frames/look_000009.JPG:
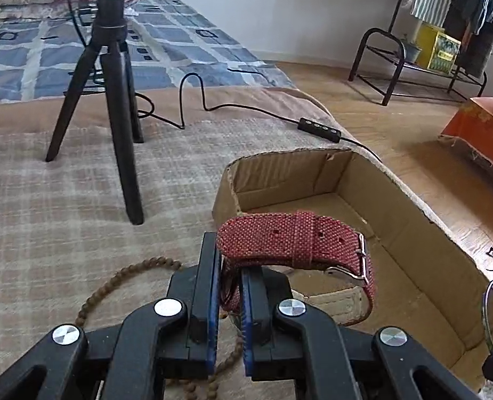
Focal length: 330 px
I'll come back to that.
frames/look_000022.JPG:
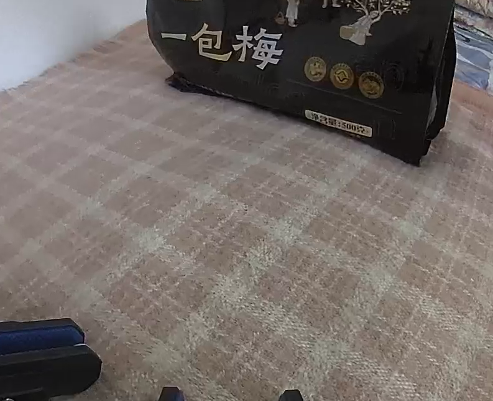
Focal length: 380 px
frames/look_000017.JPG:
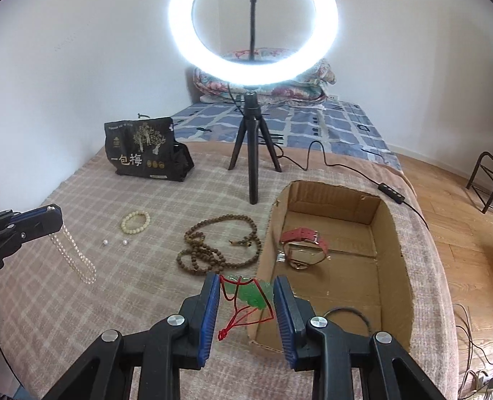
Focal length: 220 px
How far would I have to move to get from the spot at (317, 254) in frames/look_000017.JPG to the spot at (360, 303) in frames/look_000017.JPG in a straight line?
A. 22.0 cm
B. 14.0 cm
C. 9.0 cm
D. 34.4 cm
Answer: C.
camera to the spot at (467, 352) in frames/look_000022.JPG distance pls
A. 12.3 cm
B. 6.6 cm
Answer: A.
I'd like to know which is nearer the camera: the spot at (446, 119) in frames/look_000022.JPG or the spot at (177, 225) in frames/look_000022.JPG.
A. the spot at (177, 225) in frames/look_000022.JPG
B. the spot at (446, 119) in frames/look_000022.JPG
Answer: A.
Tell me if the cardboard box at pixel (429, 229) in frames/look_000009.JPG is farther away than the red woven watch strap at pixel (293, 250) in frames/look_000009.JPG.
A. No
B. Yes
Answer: B.
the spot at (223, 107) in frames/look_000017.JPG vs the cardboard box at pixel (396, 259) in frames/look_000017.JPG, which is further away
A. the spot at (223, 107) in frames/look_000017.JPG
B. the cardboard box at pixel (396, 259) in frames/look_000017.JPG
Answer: A.
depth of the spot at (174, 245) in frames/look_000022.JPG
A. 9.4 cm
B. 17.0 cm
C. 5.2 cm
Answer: B.
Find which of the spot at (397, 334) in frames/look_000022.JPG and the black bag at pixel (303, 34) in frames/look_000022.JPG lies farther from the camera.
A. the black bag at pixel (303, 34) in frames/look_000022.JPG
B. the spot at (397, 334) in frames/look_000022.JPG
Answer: A.
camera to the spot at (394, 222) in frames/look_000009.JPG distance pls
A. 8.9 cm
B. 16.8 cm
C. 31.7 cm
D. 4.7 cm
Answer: C.
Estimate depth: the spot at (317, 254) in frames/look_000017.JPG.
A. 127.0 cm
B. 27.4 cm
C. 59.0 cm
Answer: B.
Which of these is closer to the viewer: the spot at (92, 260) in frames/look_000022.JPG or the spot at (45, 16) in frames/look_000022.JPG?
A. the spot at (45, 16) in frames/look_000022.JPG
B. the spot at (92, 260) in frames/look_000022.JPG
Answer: B.
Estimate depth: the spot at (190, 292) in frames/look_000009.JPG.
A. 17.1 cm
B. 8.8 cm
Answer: B.
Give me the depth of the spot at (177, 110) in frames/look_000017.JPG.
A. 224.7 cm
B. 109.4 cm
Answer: B.
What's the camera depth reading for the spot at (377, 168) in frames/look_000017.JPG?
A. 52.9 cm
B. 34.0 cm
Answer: A.
